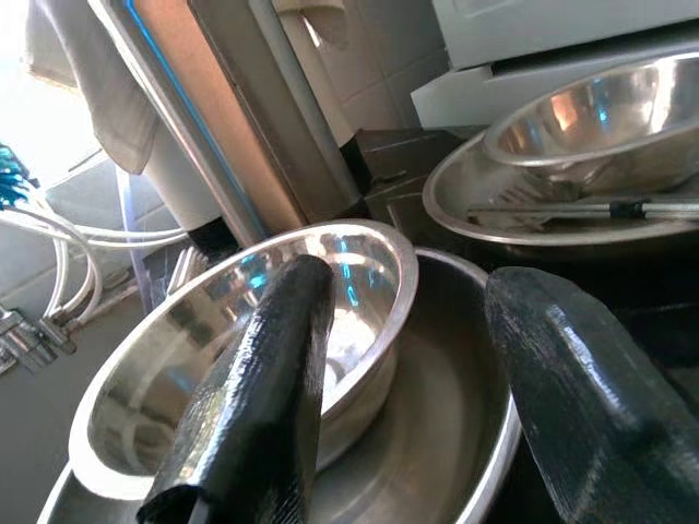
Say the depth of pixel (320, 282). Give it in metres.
About 0.086 metres from the camera.
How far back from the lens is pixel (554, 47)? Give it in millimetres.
Approximately 390 millimetres.
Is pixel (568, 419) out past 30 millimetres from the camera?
Yep.
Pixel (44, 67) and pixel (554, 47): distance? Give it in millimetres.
It's about 448 millimetres.
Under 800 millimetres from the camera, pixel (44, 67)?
Yep.
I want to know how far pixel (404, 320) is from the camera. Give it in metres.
Close to 0.147 metres.
